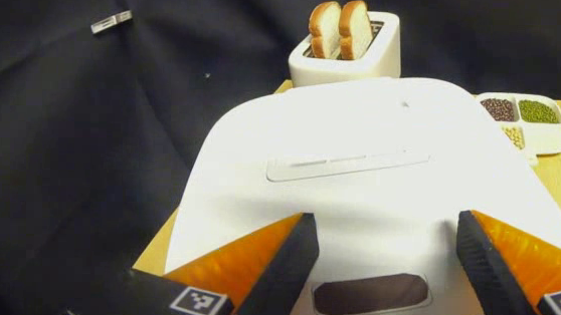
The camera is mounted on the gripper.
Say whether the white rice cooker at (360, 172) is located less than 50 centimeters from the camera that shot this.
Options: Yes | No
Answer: Yes
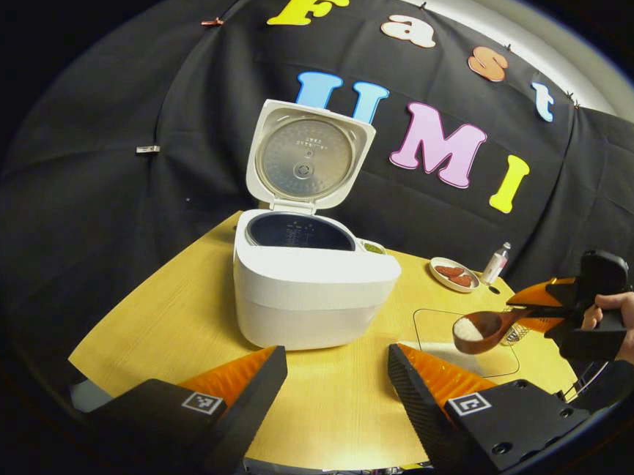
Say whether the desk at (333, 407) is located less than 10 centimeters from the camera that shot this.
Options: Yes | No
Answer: No
